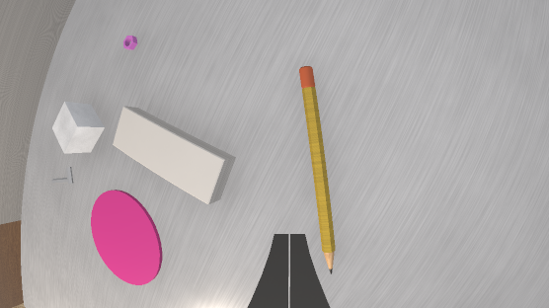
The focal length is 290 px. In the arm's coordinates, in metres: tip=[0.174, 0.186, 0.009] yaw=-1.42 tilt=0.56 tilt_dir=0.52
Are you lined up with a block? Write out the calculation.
Block: at (174, 154)
Going straight down, the gripper lands at: (314, 202)
Gap right in the picture ≈ -0.101 m
Gap up in the picture ≈ 0.033 m
Picture right, in the arm's axes = (cos(yaw), sin(yaw)) = (cos(-1.42), sin(-1.42)) = (0.150, -0.989)
Picture up, in the arm's axes = (-sin(yaw), cos(yaw)) = (0.989, 0.150)
Move = gap right × picture right + gap up × picture up = -0.101 × (0.150, -0.989) + 0.033 × (0.989, 0.150) = (0.017, 0.105) m
Goal = tip + move = (0.174, 0.186) + (0.017, 0.105) = (0.191, 0.291) m
Distance to move = √(0.017² + 0.105²) = 0.106 m
Lined up (within 0.02 m)? 0.106 ≥ 0.02, so no
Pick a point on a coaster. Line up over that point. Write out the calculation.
Coaster: at (126, 237)
Going straight down, the gripper lands at: (314, 202)
Gap right in the picture ≈ -0.178 m
Gap up in the picture ≈ -0.052 m
Picture right, in the arm's axes = (cos(yaw), sin(yaw)) = (cos(-1.42), sin(-1.42)) = (0.150, -0.989)
Picture up, in the arm's axes = (-sin(yaw), cos(yaw)) = (0.989, 0.150)
Move = gap right × picture right + gap up × picture up = -0.178 × (0.150, -0.989) + (-0.052) × (0.989, 0.150) = (-0.078, 0.168) m
Goal = tip + move = (0.174, 0.186) + (-0.078, 0.168) = (0.096, 0.354) m
Distance to move = √((-0.078)² + 0.168²) = 0.185 m
Lined up already (within 0.02 m)? 0.185 ≥ 0.02, so no
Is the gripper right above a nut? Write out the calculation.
Nut: at (128, 40)
Going straight down, the gripper lands at: (314, 202)
Gap right in the picture ≈ -0.176 m
Gap up in the picture ≈ 0.138 m
Picture right, in the arm's axes = (cos(yaw), sin(yaw)) = (cos(-1.42), sin(-1.42)) = (0.150, -0.989)
Picture up, in the arm's axes = (-sin(yaw), cos(yaw)) = (0.989, 0.150)
Move = gap right × picture right + gap up × picture up = -0.176 × (0.150, -0.989) + 0.138 × (0.989, 0.150) = (0.110, 0.195) m
Goal = tip + move = (0.174, 0.186) + (0.110, 0.195) = (0.284, 0.381) m
Distance to move = √(0.110² + 0.195²) = 0.224 m
Lined up (within 0.02 m)? 0.224 ≥ 0.02, so no
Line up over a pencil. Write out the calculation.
Pencil: at (318, 164)
Going straight down, the gripper lands at: (314, 202)
Gap right in the picture ≈ 0.004 m
Gap up in the picture ≈ 0.028 m
Picture right, in the arm's axes = (cos(yaw), sin(yaw)) = (cos(-1.42), sin(-1.42)) = (0.150, -0.989)
Picture up, in the arm's axes = (-sin(yaw), cos(yaw)) = (0.989, 0.150)
Move = gap right × picture right + gap up × picture up = 0.004 × (0.150, -0.989) + 0.028 × (0.989, 0.150) = (0.028, 0.000) m
Goal = tip + move = (0.174, 0.186) + (0.028, 0.000) = (0.202, 0.186) m
Distance to move = √(0.028² + 0.000²) = 0.028 m
Lined up already (within 0.02 m)? 0.028 ≥ 0.02, so no
